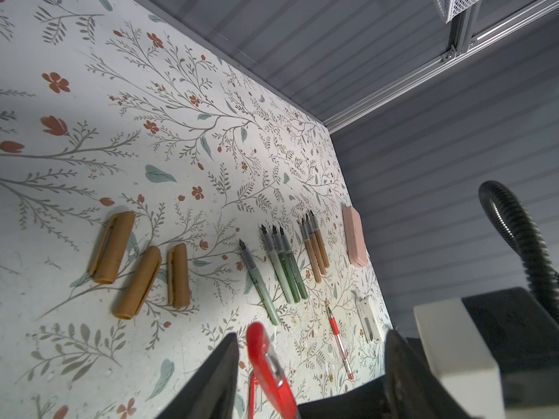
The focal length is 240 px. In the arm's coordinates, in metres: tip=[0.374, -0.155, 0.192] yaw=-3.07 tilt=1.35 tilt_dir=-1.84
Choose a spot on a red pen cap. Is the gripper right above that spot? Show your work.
Red pen cap: at (269, 373)
Spot straight below the gripper: (110, 377)
Error right in the image ≈ 0.001 m
Error up in the image ≈ -0.008 m
Image right, in the arm's axes = (cos(yaw), sin(yaw)) = (cos(-3.07), sin(-3.07)) = (-0.997, -0.072)
Image up, in the arm's axes = (-sin(yaw), cos(yaw)) = (0.072, -0.997)
Move = error right · image right + error up · image up = 0.001 · (-0.997, -0.072) + (-0.008) · (0.072, -0.997) = (-0.002, 0.008) m
Target = tip + move = (0.374, -0.155) + (-0.002, 0.008) = (0.372, -0.147) m
Length of the move = √((-0.002)² + 0.008²) = 0.008 m
Lined up (within 0.02 m)? 0.008 < 0.02, so yes
